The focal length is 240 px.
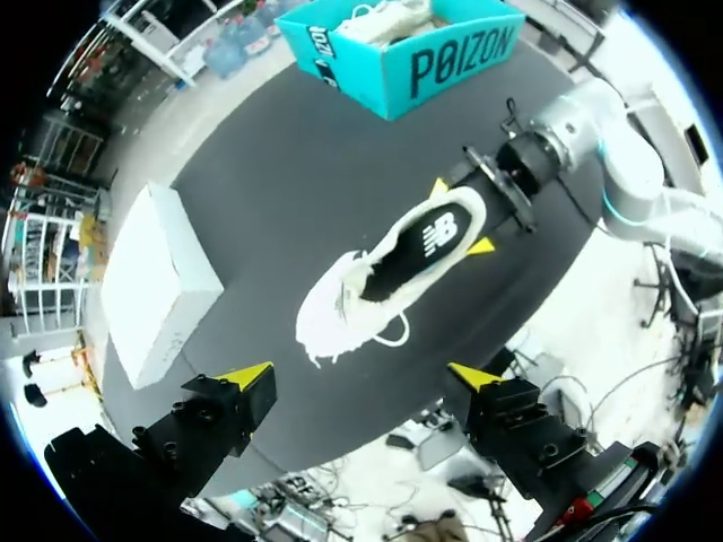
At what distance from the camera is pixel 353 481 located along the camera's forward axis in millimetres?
1108

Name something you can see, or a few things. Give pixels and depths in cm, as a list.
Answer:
- shoe [385,271]: 32.0 cm

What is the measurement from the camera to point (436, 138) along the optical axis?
32.9 centimetres

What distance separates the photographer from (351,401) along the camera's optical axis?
34.8 centimetres

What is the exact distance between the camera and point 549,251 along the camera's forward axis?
30.3 cm

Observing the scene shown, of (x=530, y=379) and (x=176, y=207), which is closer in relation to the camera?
(x=176, y=207)

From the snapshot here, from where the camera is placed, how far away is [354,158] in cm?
34.8

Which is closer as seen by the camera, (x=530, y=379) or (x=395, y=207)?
(x=395, y=207)

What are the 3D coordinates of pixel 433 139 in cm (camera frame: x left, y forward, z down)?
(-11.5, 33.0, -22.4)

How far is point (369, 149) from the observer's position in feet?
1.130

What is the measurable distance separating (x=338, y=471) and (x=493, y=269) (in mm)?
1504

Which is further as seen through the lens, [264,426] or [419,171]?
[264,426]

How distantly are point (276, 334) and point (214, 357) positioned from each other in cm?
16.5

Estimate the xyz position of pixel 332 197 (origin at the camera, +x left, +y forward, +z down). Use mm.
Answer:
(46, 352, -124)

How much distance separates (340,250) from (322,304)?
94mm

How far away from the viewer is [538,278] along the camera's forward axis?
1.007 feet

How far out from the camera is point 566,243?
297mm

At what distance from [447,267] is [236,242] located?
0.346m
